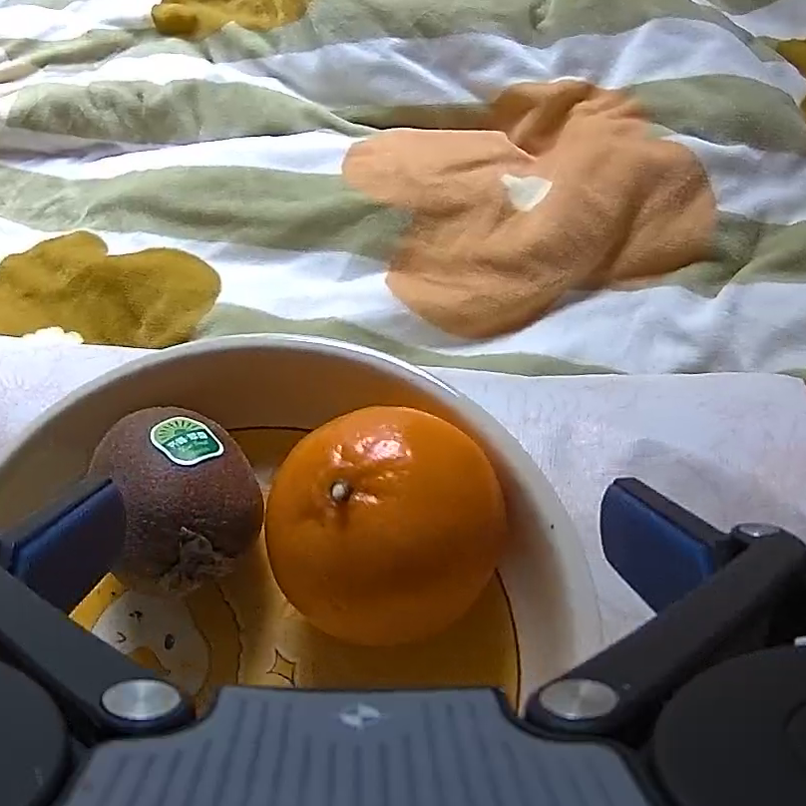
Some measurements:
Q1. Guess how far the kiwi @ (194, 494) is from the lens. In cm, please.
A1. Approximately 18.4 cm.

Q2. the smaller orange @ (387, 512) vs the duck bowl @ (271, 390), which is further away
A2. The duck bowl.

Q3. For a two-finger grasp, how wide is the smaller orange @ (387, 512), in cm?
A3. Approximately 5.8 cm.

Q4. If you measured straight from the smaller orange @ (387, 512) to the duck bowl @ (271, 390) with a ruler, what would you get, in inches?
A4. Approximately 2.9 in.

